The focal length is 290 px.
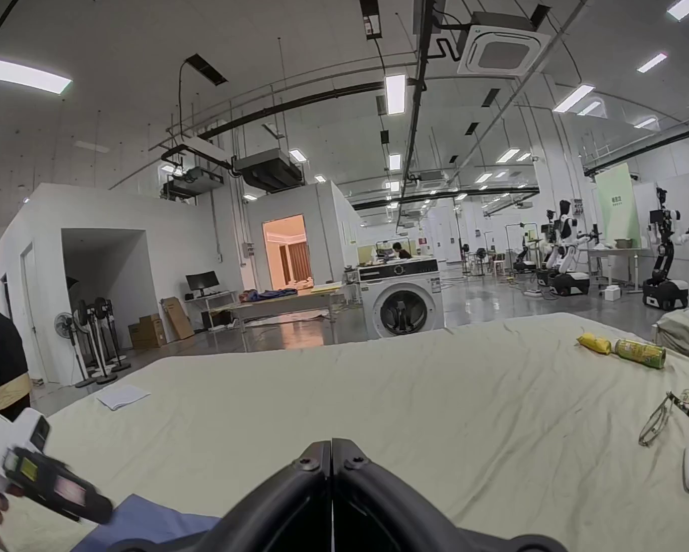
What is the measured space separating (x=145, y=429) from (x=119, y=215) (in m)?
5.39

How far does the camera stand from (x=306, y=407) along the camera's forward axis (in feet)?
2.01

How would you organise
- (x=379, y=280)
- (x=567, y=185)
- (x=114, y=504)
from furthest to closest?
(x=567, y=185) > (x=379, y=280) > (x=114, y=504)

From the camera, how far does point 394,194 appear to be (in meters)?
8.49

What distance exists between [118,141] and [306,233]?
5794mm

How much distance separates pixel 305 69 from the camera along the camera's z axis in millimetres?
5253

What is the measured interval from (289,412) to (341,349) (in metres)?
0.47

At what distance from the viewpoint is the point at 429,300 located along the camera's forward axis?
2.04 metres

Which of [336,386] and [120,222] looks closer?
[336,386]

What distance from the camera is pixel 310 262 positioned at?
720.1 cm

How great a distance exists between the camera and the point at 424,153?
350.02 inches

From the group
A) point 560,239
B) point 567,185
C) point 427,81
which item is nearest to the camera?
point 560,239

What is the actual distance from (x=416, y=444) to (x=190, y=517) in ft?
1.26

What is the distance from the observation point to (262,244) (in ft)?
24.01

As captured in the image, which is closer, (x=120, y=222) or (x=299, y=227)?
(x=120, y=222)

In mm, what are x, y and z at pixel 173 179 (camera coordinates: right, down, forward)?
(-3819, -2316, 5589)

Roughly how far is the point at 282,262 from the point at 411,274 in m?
6.29

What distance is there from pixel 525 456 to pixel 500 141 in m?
9.71

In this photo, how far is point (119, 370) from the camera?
3192mm

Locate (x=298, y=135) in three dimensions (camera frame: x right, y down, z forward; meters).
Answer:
(-1.371, -4.376, 8.195)

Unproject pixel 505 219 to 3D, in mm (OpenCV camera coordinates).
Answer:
(4688, -1798, 7538)

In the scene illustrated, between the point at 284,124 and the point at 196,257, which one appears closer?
the point at 196,257

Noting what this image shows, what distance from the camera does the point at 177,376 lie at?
3.092 feet
